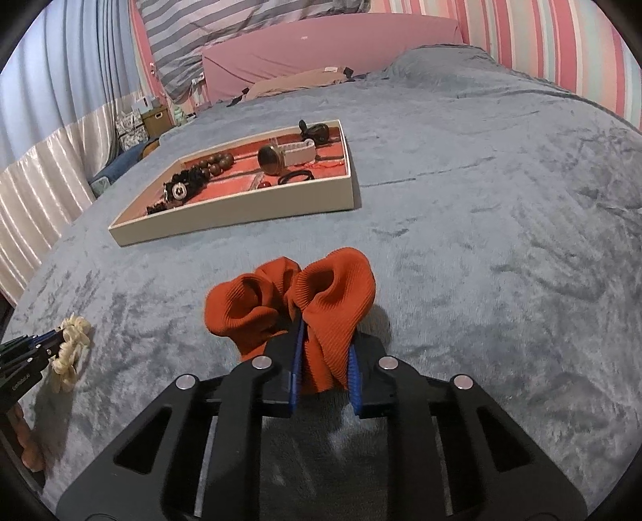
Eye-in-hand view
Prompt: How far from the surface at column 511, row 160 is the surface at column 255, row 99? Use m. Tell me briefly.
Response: approx 1.393 metres

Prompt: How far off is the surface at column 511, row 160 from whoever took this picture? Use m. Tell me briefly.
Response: Estimated at 0.246 metres.

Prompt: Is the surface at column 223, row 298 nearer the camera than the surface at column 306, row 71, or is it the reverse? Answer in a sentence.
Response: The surface at column 223, row 298 is closer to the camera.

